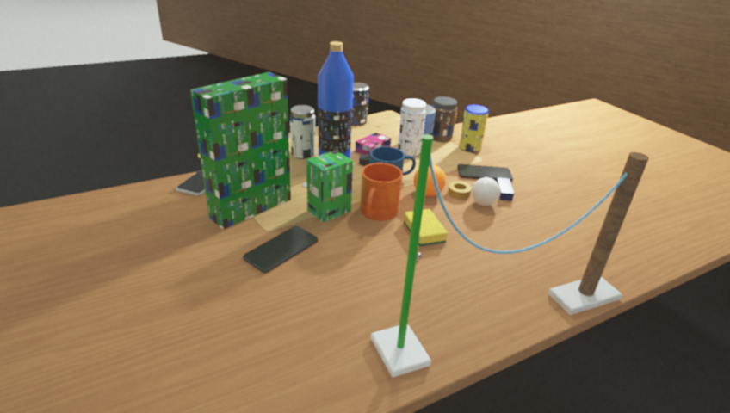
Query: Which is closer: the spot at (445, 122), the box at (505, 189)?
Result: box at (505, 189)
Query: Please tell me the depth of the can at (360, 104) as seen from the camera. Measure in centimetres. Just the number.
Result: 148.8
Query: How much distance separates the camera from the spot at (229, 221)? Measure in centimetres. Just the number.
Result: 103.2
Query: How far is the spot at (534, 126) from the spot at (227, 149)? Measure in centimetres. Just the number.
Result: 106.2
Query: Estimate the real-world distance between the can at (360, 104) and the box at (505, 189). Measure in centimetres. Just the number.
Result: 53.8
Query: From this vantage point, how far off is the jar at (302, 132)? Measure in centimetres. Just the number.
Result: 127.3
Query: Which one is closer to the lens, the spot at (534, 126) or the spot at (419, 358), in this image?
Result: spot at (419, 358)
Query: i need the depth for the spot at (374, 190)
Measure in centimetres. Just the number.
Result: 103.7
